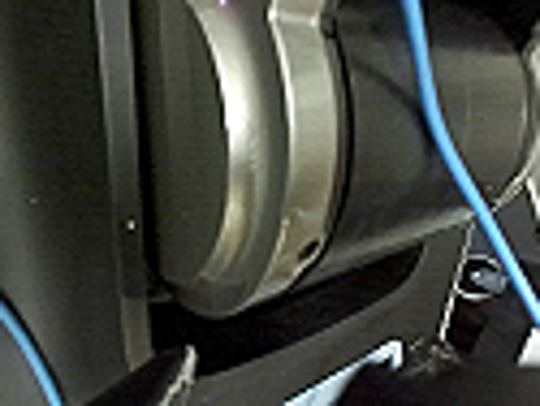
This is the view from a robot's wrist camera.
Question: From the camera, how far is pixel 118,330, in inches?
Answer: About 5.4 inches.

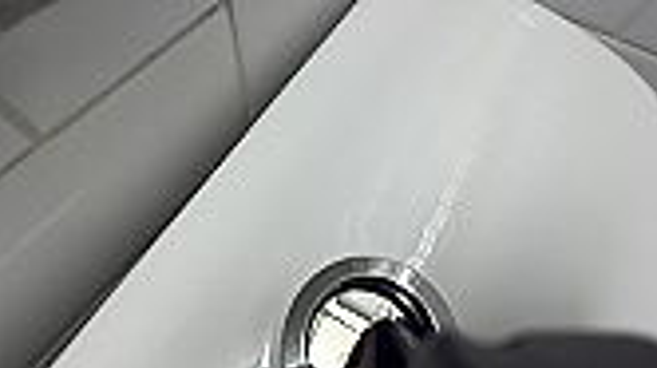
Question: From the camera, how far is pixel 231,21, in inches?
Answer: About 6.3 inches.

